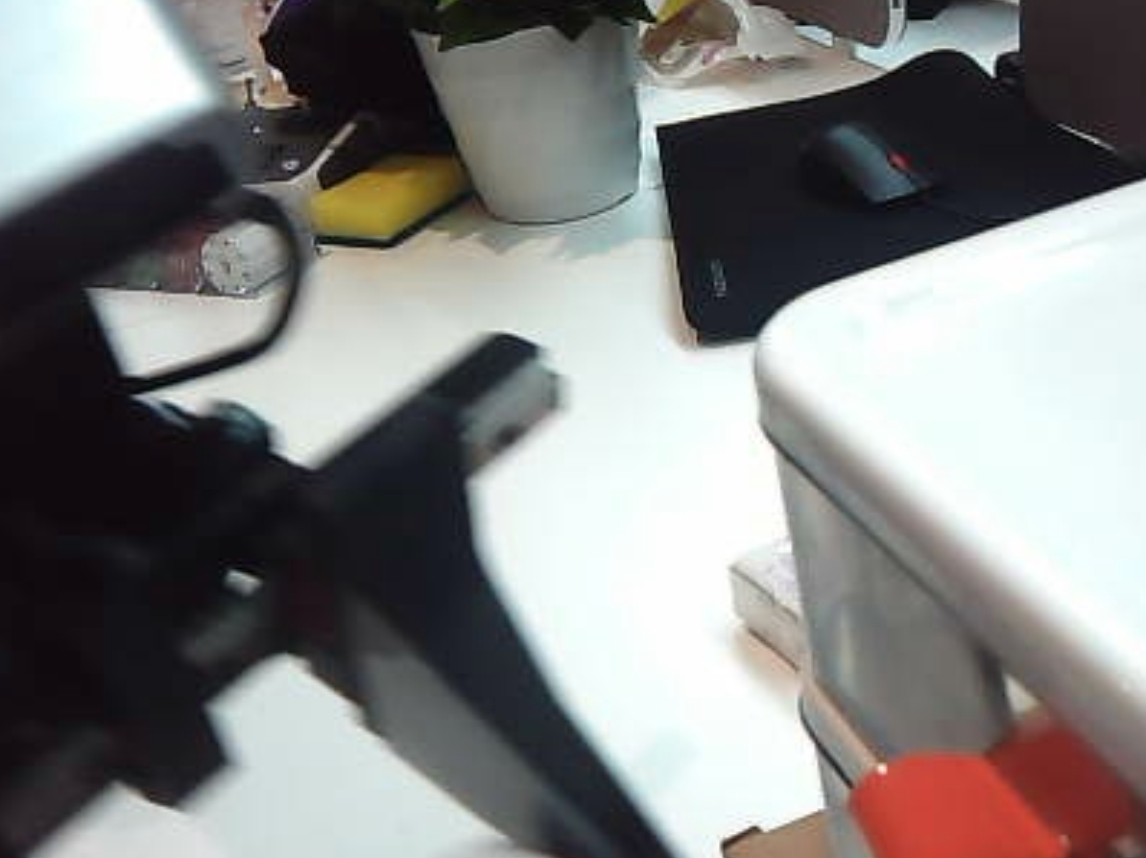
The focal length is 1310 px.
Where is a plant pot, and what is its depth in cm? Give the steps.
Pixel: (539, 105)
Opposite edges: (523, 33), (538, 222)
Span in pixels = sqrt((538 - 523)**2 + (222 - 33)**2) = 190 px
Real span ~ 13.5 cm
Distance = focal length * real span / span in pixels = 1310 * 13.5 / 190 = 93.1 cm
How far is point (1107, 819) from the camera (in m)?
0.119
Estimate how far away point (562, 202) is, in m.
0.946
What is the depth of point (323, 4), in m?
1.064
